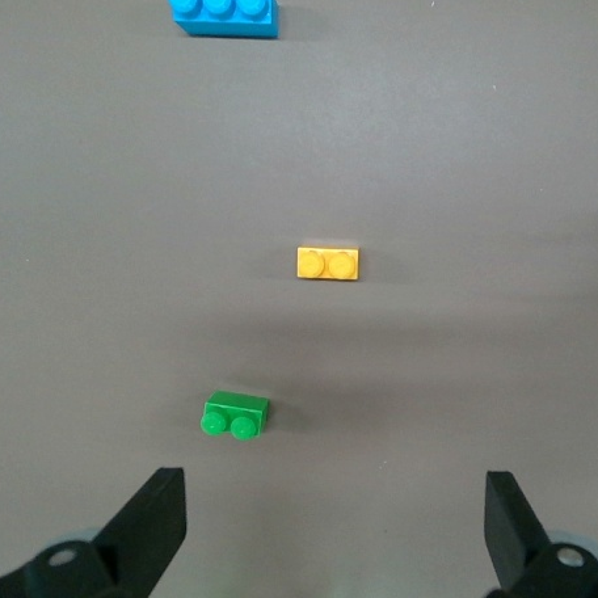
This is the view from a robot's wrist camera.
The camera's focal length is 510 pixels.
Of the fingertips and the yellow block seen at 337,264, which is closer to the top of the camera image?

the yellow block seen at 337,264

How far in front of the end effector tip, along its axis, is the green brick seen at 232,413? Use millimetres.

368 mm

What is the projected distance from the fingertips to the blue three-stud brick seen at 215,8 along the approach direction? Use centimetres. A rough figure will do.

31 cm

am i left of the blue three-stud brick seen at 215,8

no

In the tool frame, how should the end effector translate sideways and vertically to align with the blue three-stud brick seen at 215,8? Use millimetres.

left: 128 mm and up: 287 mm

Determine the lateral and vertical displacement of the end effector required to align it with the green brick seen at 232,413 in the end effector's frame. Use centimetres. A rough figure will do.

left: 14 cm and down: 10 cm

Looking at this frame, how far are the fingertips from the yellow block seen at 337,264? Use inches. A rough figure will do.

15 in

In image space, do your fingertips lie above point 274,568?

yes

